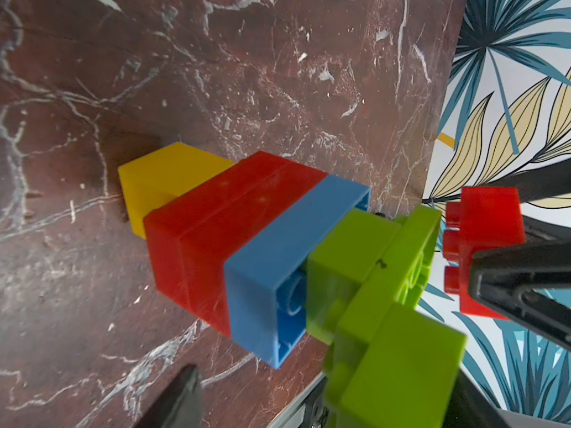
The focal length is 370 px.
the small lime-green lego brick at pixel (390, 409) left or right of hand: right
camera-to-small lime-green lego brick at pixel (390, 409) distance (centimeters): 8
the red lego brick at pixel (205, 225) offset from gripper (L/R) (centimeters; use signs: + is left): +4
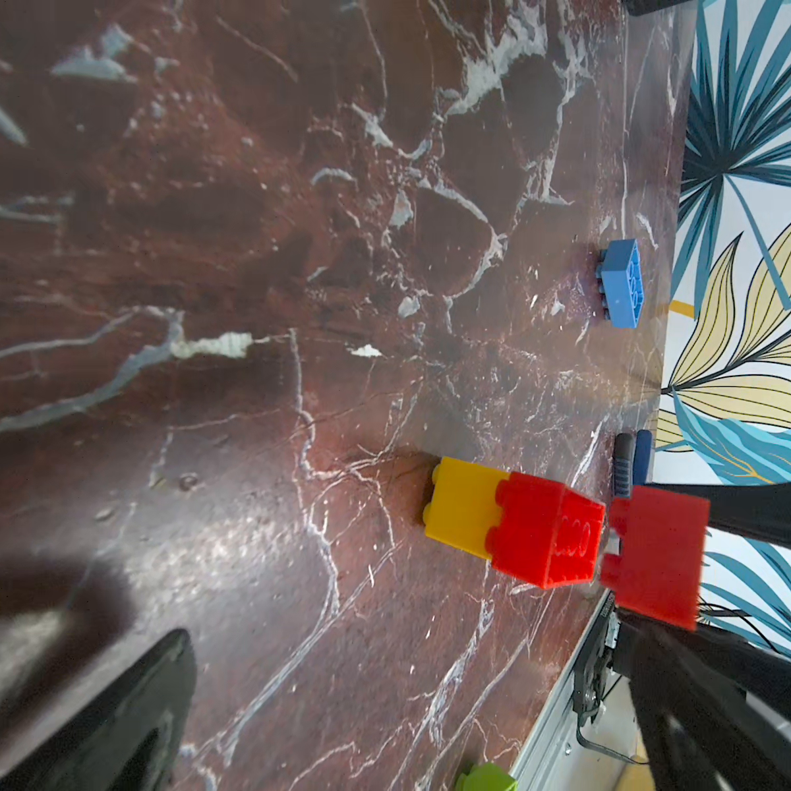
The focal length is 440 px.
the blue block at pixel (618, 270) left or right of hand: right
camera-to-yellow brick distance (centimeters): 18
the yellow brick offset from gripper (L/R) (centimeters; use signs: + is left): -2
